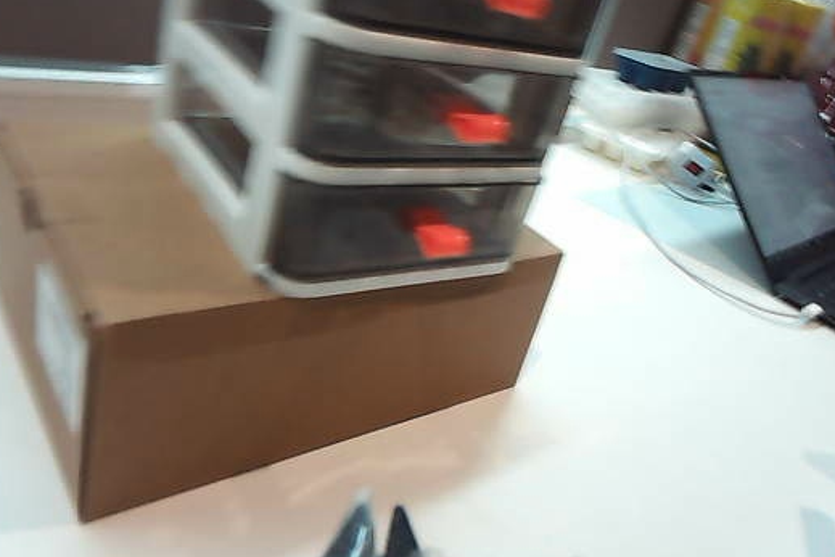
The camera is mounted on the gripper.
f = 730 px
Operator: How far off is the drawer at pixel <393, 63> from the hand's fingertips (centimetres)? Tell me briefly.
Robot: approx 20.0 centimeters
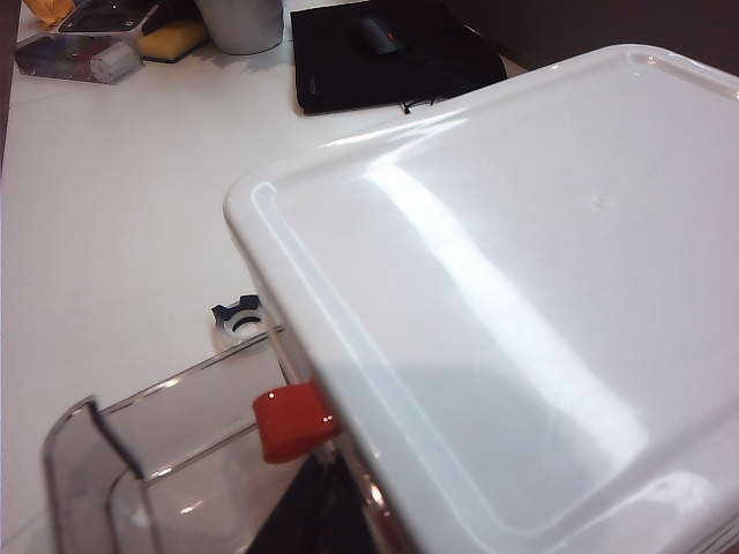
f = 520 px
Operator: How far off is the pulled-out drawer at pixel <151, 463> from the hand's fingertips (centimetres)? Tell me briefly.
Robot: approx 30.0 centimeters
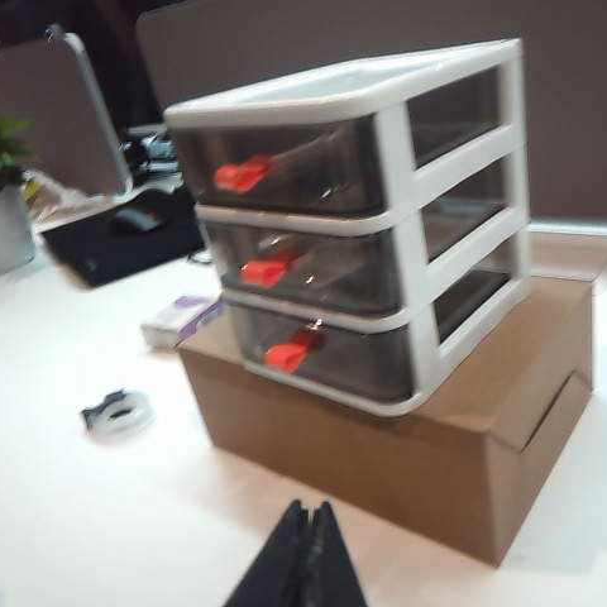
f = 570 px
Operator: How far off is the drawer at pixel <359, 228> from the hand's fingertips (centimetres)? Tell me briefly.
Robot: approx 17.1 centimeters
